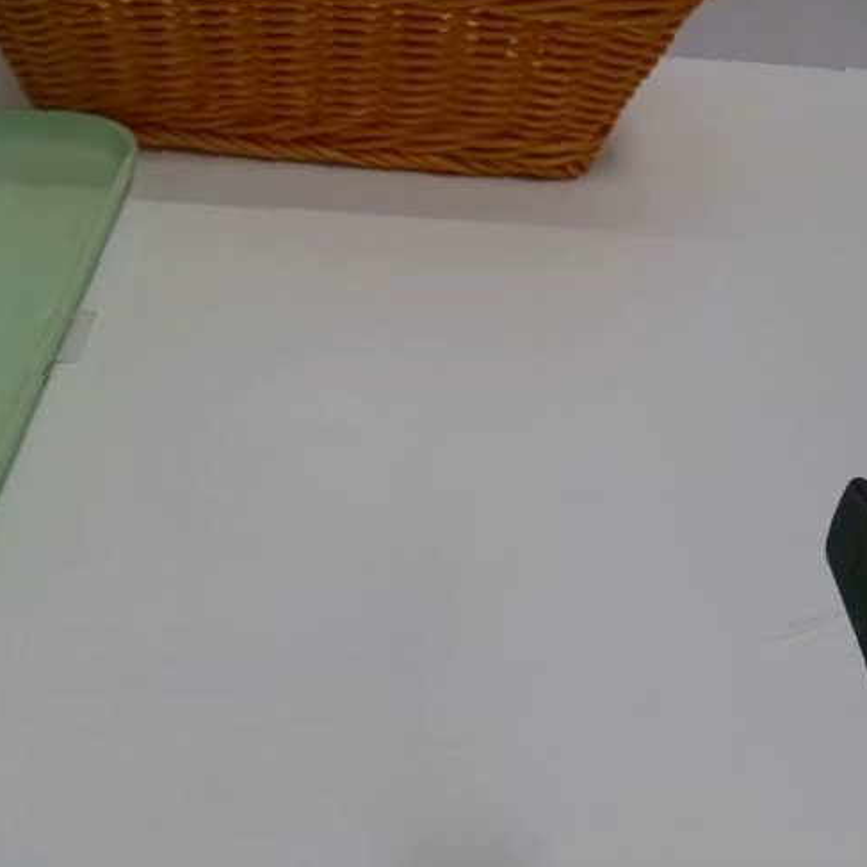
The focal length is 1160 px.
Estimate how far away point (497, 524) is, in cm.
29.5
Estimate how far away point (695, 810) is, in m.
0.230
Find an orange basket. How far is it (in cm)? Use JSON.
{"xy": [438, 47], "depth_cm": 41.0}
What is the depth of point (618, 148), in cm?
48.4
